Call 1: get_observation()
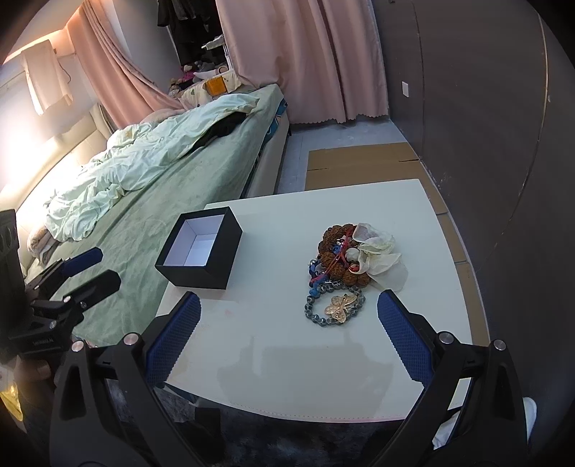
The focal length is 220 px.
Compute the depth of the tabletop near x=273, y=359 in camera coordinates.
~22.6 cm
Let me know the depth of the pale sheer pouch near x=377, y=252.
~24.8 cm
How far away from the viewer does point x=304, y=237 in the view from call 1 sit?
~34.2 cm
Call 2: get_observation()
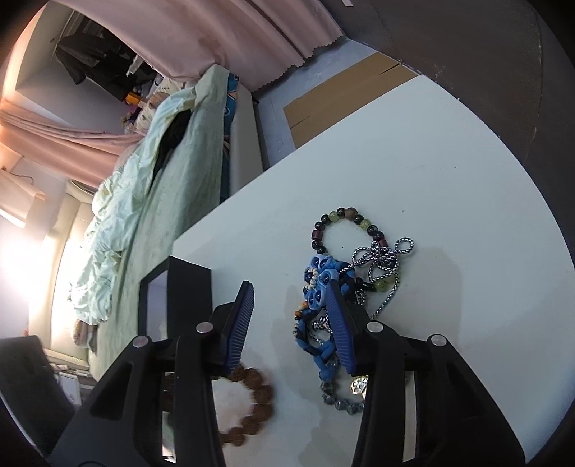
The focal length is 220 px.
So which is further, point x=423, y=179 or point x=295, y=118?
Point x=295, y=118
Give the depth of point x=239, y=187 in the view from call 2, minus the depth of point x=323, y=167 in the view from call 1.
-60.9 cm
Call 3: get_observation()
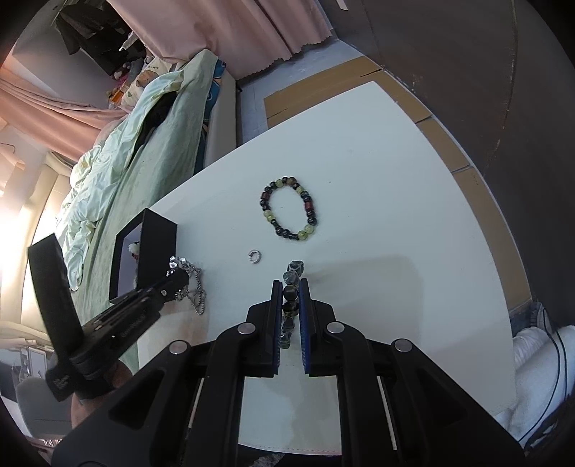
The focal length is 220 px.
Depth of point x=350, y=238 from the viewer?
~17.7 cm
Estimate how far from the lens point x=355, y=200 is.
~18.7 cm
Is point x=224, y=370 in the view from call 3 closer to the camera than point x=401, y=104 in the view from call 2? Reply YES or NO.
YES
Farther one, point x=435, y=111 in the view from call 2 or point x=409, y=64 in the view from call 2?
Point x=409, y=64 in the view from call 2
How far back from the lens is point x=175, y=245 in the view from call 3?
~28.3 cm
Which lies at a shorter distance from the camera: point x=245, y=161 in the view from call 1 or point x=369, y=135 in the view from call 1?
Point x=245, y=161 in the view from call 1
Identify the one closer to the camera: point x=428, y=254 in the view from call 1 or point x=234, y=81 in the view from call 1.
Point x=428, y=254 in the view from call 1
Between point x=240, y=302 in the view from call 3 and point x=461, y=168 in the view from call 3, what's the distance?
~73.7 cm
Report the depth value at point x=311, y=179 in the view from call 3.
~21.8 cm
